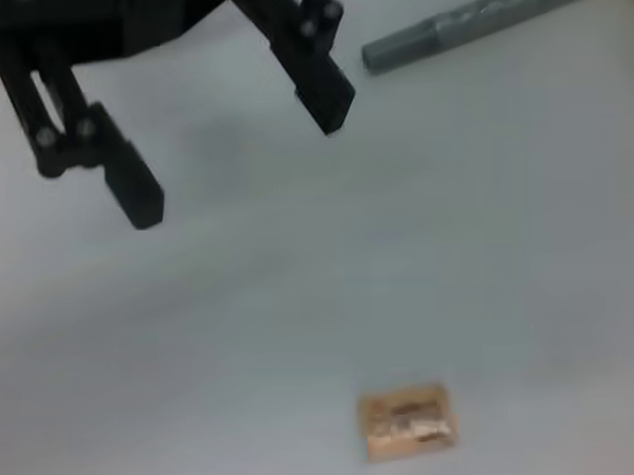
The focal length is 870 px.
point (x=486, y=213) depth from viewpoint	351 mm.
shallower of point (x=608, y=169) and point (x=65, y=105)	Point (x=65, y=105).
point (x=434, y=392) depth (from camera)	322 mm.
